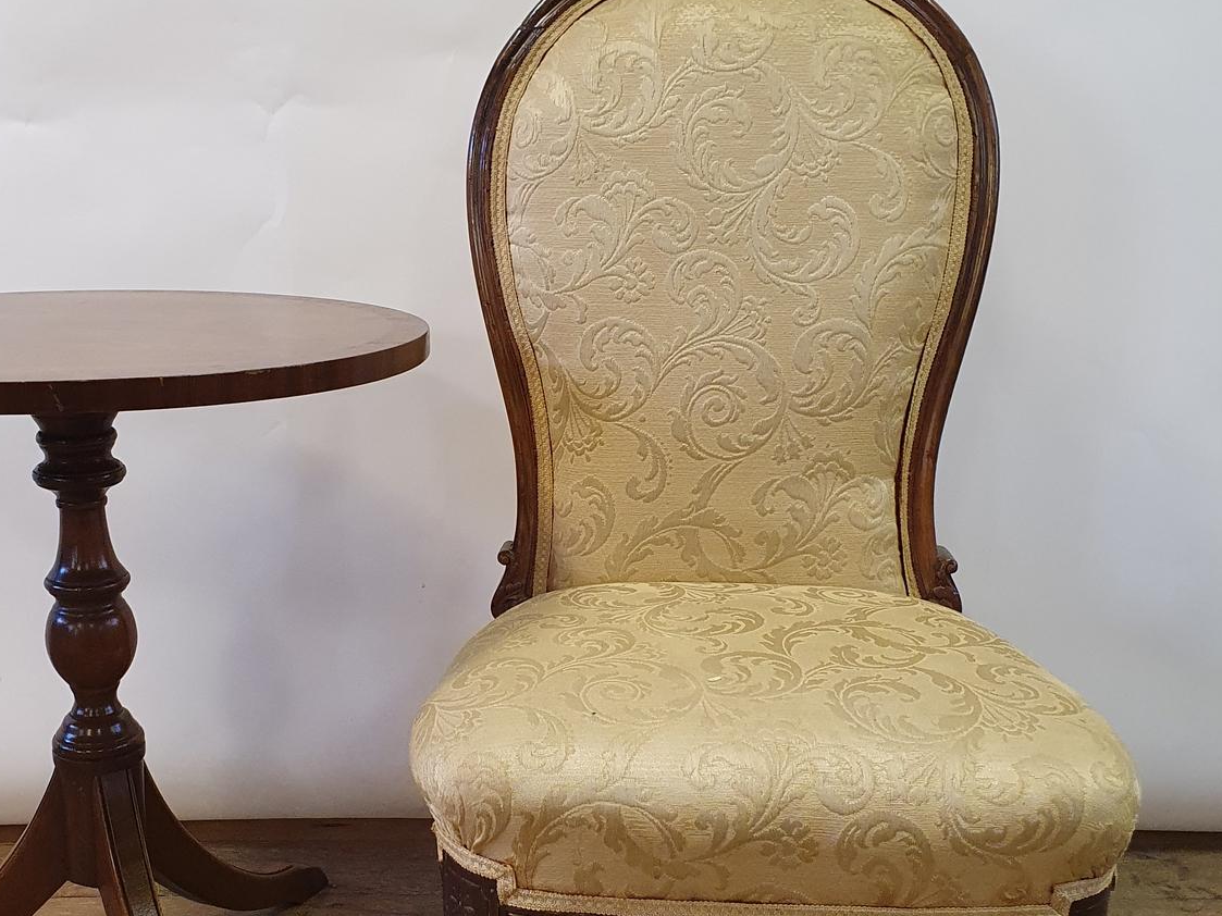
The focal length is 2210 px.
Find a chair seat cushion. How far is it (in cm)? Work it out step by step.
Pixel: (769, 759)
Edge pixels: (417, 730), (1136, 789)
Apparent span = sqrt((1136 - 417)^2 + (789 - 730)^2) = 721 px
Actual span ≈ 46.0 cm
Depth = focal length * actual span / apparent span = 2210 * 46.0 / 721 = 141.0 cm
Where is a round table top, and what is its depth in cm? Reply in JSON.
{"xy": [48, 355], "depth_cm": 147.4}
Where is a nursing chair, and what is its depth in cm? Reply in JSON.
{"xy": [744, 525], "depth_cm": 168.8}
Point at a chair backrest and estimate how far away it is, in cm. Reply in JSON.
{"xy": [728, 257], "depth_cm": 167.0}
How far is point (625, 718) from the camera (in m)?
1.422
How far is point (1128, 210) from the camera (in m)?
1.914
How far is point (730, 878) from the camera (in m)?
1.401
